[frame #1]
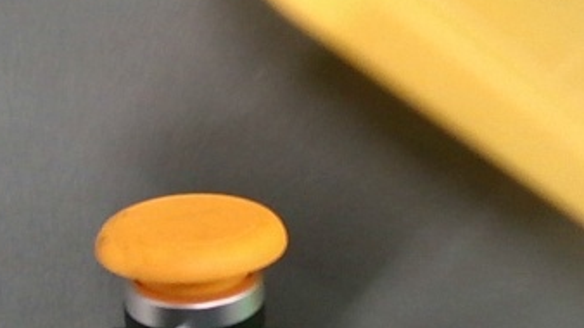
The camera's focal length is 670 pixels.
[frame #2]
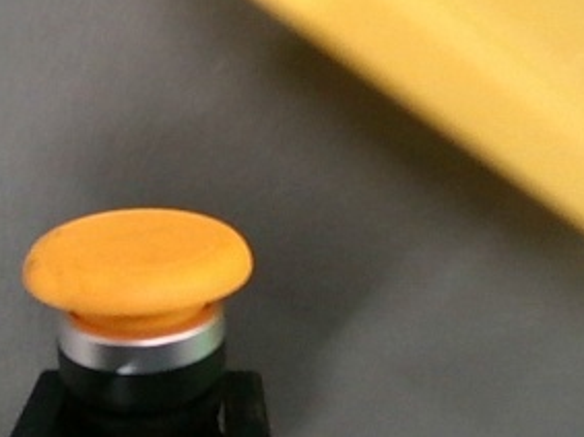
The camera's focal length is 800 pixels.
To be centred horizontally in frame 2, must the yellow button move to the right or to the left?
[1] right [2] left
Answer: [1]
